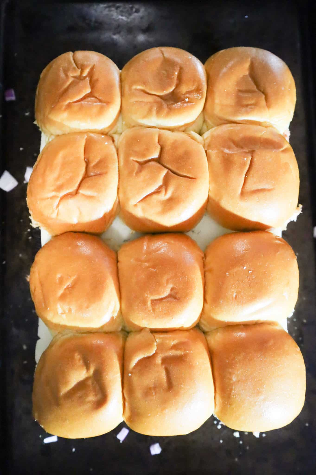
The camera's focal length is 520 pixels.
- width of the row of slider buns located at 164,204: 0.152 meters.
- estimated width of the soft dinner roll located at 256,377: 0.065 meters.
- real length of the row of slider buns located at 164,204: 0.242 meters.
